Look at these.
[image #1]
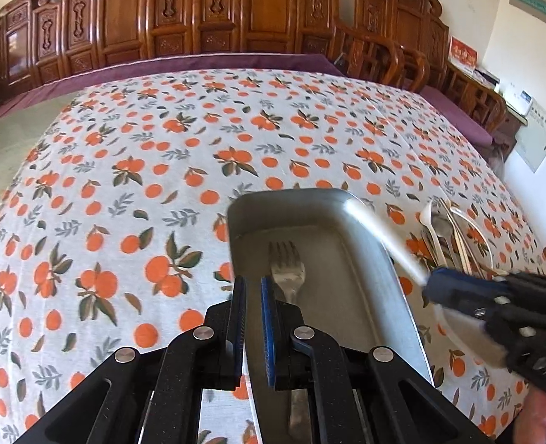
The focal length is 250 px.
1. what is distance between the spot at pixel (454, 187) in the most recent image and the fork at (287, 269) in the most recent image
36 cm
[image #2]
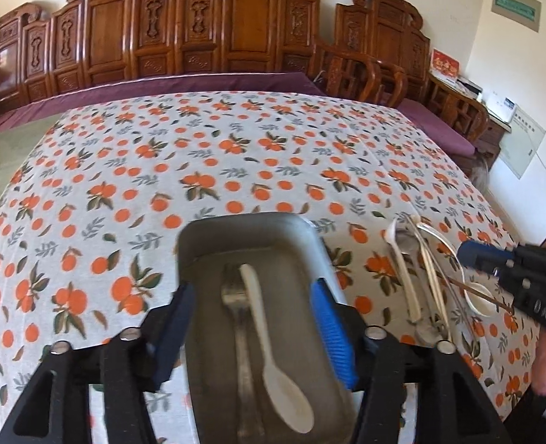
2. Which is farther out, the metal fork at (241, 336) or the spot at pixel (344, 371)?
the metal fork at (241, 336)
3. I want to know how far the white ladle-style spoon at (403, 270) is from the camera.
27 cm
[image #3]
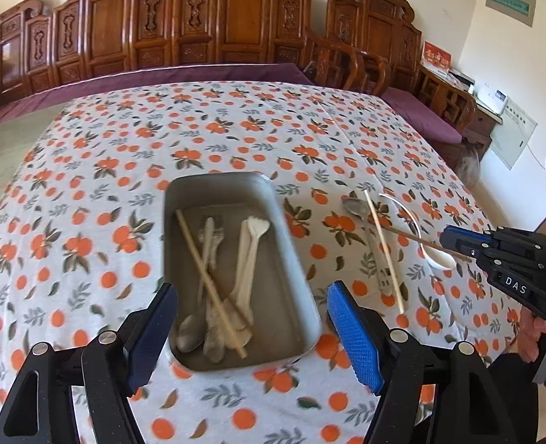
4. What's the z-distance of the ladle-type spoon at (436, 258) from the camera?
32 cm
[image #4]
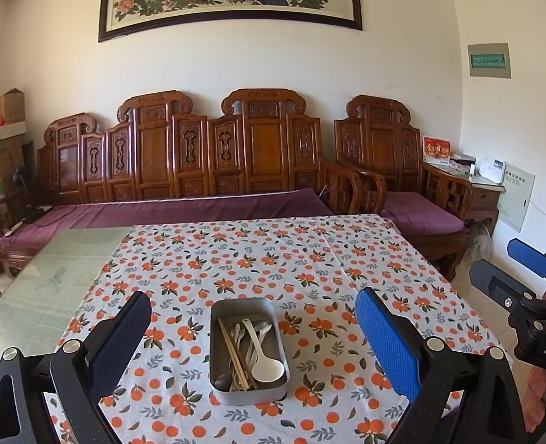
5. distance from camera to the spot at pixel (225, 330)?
46 cm
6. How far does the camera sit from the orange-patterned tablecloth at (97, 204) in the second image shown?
28 cm
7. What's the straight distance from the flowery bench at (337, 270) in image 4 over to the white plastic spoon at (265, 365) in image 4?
36 cm
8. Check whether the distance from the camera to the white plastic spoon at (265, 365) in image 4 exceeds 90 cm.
no
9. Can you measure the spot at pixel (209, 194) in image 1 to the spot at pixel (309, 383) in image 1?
24 cm
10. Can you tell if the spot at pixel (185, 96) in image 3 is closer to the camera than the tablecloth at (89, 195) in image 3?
no
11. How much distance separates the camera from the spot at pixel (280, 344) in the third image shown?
23 cm
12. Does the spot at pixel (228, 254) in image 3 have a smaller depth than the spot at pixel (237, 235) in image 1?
no
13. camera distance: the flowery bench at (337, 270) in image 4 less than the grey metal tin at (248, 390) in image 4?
no
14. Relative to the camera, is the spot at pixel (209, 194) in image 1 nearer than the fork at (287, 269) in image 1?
no
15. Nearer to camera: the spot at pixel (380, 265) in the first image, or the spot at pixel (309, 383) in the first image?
the spot at pixel (309, 383) in the first image
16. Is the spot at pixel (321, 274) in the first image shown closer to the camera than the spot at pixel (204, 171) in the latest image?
yes
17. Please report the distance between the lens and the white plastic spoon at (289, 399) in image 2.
16 cm
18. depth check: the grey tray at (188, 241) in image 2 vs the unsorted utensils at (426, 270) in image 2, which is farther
the unsorted utensils
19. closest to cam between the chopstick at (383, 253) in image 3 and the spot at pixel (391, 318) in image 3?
the spot at pixel (391, 318) in image 3
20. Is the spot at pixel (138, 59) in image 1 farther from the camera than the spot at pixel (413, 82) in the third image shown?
no
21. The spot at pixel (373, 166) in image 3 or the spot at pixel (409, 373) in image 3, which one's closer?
the spot at pixel (409, 373) in image 3
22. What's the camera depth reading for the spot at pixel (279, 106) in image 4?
146 cm
